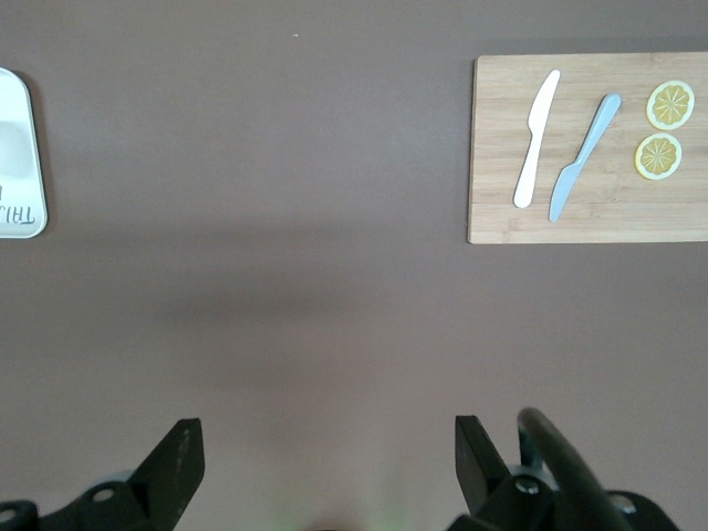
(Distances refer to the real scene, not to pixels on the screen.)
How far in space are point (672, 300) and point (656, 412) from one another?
0.174 meters

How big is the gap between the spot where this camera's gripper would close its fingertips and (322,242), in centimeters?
44.0

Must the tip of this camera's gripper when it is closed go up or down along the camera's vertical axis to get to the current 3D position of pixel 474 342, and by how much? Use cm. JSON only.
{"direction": "down", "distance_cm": 4.9}

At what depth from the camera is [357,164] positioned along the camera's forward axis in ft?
1.867

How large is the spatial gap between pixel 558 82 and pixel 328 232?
352 mm

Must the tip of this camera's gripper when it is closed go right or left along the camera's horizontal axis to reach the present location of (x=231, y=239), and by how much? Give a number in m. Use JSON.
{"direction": "left", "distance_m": 0.162}

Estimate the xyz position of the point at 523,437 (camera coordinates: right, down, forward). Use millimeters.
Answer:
(48, 49, 123)

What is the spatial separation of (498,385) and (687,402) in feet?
0.935

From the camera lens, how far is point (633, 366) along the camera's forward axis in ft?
2.040

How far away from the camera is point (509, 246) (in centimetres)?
58.8

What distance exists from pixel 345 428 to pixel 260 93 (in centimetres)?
49.2

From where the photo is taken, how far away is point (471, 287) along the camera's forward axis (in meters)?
0.601

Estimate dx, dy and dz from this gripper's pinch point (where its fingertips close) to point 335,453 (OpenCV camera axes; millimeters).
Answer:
(-22, 227, 494)

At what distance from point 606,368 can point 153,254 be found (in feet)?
2.212

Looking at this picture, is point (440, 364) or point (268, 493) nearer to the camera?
point (440, 364)

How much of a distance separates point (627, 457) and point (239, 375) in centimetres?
60.6

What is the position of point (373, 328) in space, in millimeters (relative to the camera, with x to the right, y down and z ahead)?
(24, 87, 616)

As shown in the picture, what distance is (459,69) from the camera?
21.35 inches

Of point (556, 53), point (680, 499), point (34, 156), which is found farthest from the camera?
point (680, 499)

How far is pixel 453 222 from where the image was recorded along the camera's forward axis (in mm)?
583

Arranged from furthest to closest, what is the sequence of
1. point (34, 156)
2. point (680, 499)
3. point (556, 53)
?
point (680, 499) > point (34, 156) > point (556, 53)

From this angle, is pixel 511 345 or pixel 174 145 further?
pixel 511 345

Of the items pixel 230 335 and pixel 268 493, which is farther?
pixel 268 493

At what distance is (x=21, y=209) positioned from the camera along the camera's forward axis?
1.930 feet

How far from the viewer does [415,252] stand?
592 mm

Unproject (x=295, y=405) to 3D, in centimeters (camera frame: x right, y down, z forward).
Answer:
(-9.1, 20.8, 64.2)

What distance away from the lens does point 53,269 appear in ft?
1.989
